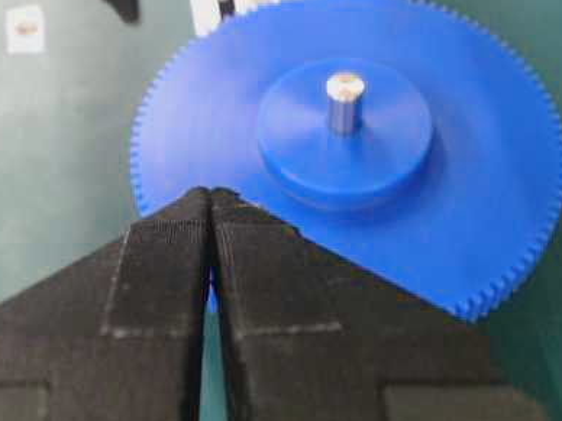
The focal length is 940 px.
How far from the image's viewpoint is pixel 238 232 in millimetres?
130

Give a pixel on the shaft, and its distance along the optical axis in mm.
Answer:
(342,100), 280 mm

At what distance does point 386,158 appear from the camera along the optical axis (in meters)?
0.288

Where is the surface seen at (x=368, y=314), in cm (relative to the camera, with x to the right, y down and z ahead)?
(0.9, 1.1, 10.1)

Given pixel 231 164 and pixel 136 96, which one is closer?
pixel 231 164

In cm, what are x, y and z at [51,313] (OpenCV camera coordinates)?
(-2.4, 1.1, 9.9)

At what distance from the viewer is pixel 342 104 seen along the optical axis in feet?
0.923

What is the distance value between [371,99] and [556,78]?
0.386 ft

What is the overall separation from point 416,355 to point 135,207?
0.896 feet

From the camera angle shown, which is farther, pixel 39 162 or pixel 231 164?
pixel 39 162

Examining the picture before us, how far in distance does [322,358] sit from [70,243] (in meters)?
0.270

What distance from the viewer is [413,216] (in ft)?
0.941

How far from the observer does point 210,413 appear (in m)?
0.311

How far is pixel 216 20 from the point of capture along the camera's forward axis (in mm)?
389

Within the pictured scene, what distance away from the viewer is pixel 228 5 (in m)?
0.382

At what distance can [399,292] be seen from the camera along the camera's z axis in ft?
0.354

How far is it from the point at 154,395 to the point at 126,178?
0.930ft

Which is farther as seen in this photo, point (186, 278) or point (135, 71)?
point (135, 71)
